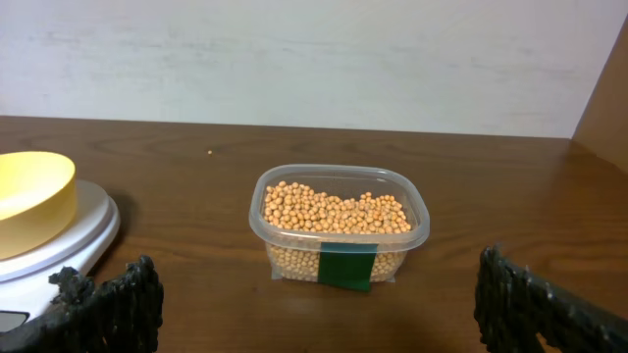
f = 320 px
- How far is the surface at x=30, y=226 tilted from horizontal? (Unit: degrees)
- 84°
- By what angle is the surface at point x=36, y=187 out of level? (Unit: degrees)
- 70°
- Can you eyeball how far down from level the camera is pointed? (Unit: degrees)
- 31°
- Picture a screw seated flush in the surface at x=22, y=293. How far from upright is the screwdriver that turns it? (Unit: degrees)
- 18°
